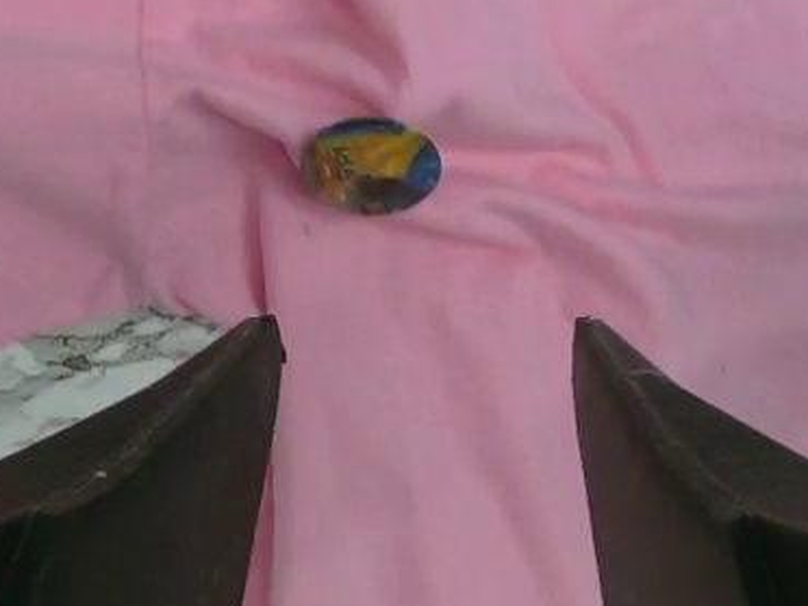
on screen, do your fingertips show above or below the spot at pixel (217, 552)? above
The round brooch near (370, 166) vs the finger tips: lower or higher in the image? higher
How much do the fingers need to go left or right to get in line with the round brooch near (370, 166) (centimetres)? 2.2 cm left
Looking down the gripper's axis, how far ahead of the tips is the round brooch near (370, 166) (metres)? 0.107 m
